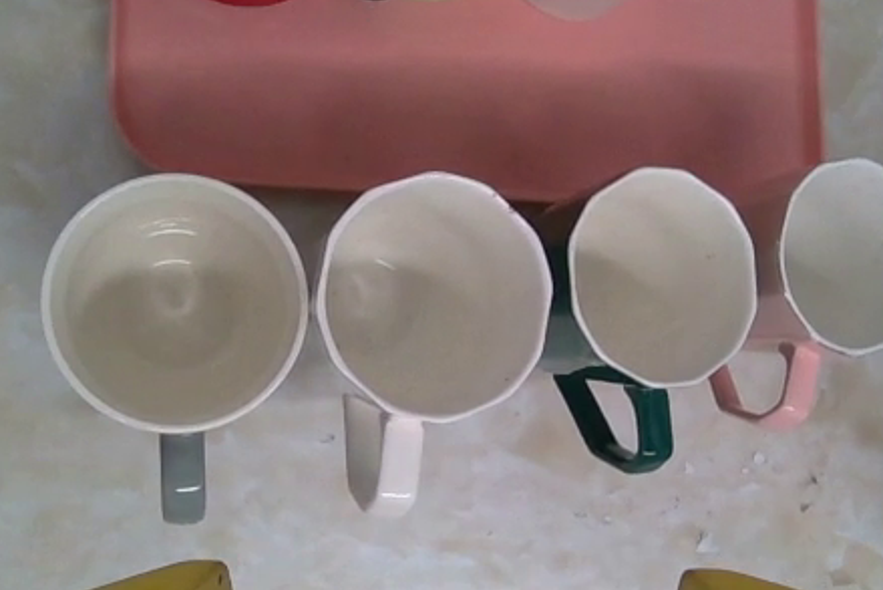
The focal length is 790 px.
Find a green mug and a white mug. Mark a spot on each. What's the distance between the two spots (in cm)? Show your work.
Green mug: at (648, 256), depth ~ 33.3 cm
White mug: at (173, 282), depth ~ 33.6 cm
Gap across the image ~ 20.1 cm
Depth gap = 33.6 - 33.3 = 0.3 cm
Straight-line distance = sqrt(gap across the image**2 + depth gap**2) = sqrt(20.1**2 + 0.3**2) = 20.1 cm
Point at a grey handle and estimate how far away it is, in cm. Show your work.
Location: (184, 484)
Opposite edges: (184, 435), (184, 524)
Size in pixels = 524 - 435 = 89 px
True size ~ 3.1 cm
Distance = focal length * true size / size in pixels = 790 * 3.1 / 89 = 27.5 cm
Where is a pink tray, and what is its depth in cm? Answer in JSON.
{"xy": [326, 91], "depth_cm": 36.8}
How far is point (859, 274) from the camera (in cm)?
36.1
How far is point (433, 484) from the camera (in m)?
0.38
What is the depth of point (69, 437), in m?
0.33
